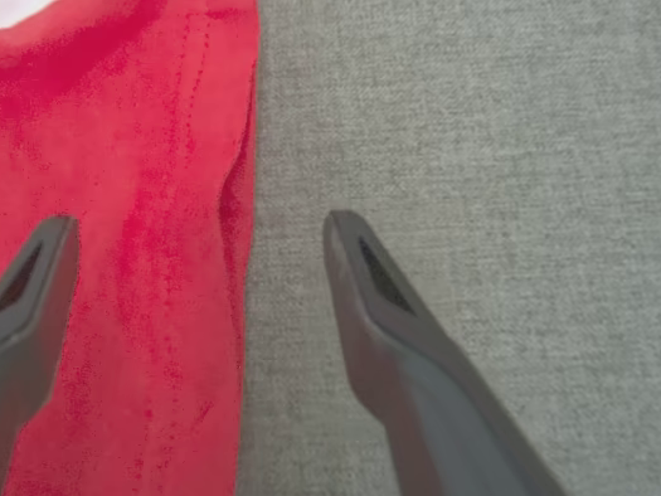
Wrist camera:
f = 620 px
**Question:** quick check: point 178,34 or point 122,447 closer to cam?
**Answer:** point 122,447

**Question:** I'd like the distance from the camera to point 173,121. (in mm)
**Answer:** ~126 mm

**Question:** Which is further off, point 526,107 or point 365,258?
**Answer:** point 526,107

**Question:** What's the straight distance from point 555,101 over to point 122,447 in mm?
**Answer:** ~115 mm

